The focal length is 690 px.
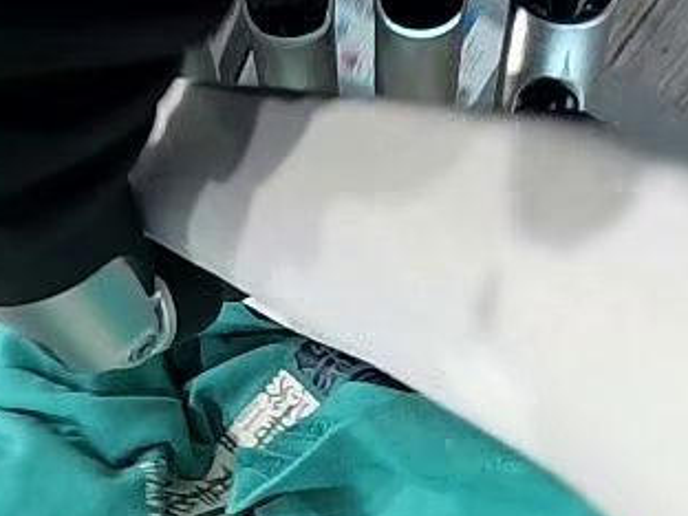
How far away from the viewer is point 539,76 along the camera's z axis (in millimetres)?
112

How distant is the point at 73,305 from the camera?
0.268 ft

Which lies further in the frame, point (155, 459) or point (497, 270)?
point (155, 459)

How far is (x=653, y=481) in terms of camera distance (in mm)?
63

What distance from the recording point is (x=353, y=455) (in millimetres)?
138

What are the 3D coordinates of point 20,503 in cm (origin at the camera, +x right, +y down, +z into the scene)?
(-6.7, 5.1, 13.9)

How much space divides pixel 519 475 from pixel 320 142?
0.07 metres

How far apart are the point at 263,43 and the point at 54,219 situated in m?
0.05

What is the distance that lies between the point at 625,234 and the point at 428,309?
0.02 m

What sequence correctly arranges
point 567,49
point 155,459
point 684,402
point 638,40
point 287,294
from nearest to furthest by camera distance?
1. point 684,402
2. point 287,294
3. point 567,49
4. point 155,459
5. point 638,40

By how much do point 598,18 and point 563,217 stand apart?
55 mm

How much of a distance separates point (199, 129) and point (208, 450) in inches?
3.84

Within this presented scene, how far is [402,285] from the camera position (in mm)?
73

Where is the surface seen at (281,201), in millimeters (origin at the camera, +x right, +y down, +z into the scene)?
(-7, -6, 81)

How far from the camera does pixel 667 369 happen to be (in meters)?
0.06

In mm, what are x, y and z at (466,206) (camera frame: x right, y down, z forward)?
(12, -5, 70)

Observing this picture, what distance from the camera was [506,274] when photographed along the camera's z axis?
0.07 m

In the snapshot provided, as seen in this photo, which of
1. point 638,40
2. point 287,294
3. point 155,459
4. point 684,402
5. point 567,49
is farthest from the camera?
point 638,40

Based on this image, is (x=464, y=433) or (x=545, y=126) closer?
(x=545, y=126)

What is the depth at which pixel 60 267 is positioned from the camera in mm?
76

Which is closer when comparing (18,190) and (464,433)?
(18,190)

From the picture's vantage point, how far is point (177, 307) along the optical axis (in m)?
0.10

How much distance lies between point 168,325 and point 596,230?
0.188 feet
